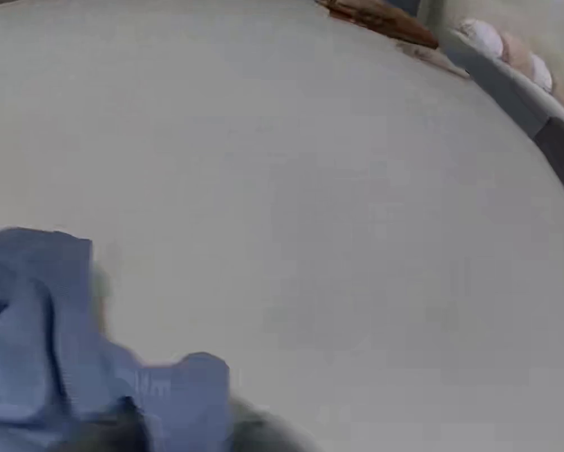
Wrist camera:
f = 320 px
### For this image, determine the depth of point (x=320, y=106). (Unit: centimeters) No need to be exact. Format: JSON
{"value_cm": 29}

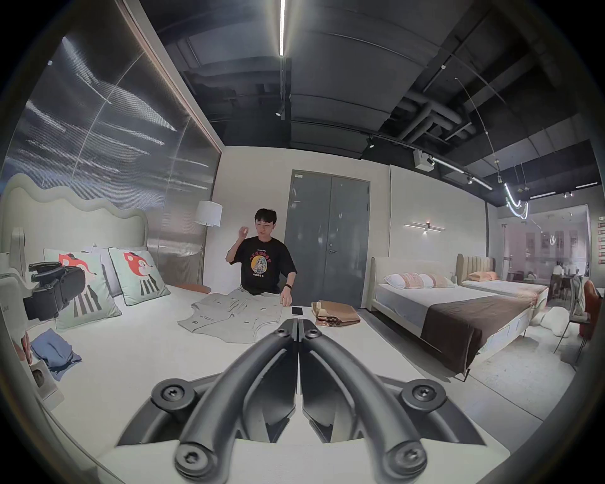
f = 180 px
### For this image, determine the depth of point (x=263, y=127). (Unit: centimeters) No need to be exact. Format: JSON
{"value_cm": 300}

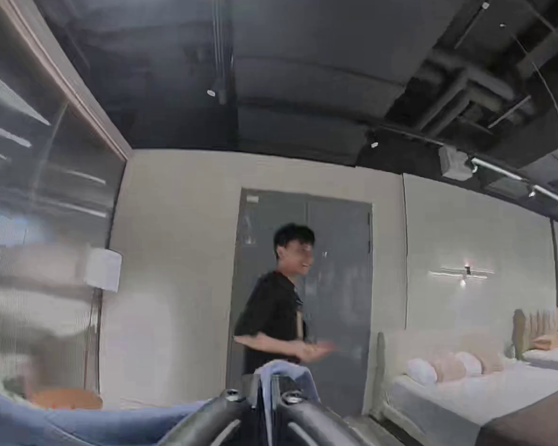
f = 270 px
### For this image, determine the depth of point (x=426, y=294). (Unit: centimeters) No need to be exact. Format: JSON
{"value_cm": 274}

